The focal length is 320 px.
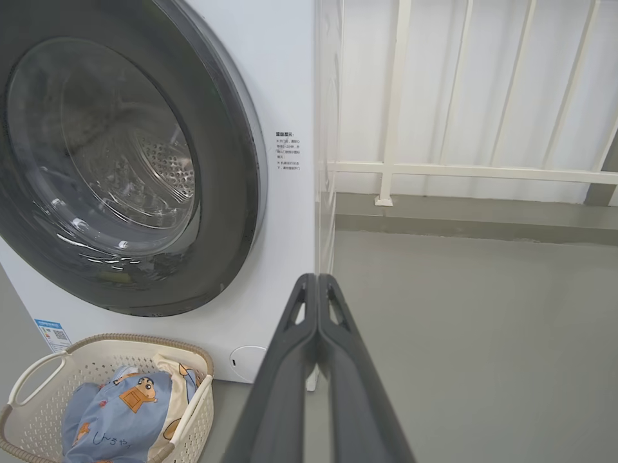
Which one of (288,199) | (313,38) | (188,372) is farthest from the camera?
(188,372)

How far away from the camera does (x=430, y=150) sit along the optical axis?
1177 millimetres

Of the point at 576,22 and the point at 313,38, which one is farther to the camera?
the point at 576,22

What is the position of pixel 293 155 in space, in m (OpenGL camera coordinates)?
(-0.020, 0.092, -0.387)

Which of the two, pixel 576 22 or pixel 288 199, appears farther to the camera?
pixel 576 22

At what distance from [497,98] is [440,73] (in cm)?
21.0

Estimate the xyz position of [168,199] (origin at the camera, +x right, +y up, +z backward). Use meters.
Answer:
(-0.232, 0.052, -0.523)

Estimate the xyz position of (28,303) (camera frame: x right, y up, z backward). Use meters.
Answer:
(-0.552, -0.142, -0.606)

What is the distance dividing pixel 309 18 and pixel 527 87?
1053mm

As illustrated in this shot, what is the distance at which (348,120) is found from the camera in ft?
3.780

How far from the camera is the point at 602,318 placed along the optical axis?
77.0 cm

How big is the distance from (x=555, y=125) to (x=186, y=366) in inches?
51.16

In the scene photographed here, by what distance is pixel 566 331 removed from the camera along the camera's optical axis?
2.426 feet

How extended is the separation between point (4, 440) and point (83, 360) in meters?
0.172

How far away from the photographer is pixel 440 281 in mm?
921

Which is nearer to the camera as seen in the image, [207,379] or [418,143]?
[207,379]

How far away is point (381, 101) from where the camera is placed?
111.1 centimetres

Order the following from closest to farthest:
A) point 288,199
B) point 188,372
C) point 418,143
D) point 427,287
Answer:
1. point 288,199
2. point 188,372
3. point 427,287
4. point 418,143

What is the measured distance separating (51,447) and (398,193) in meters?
1.250

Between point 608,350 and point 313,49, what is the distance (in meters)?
0.863

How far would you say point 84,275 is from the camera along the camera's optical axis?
48.8 cm

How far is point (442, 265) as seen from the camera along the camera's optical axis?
0.994 m

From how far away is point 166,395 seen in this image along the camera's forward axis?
485mm
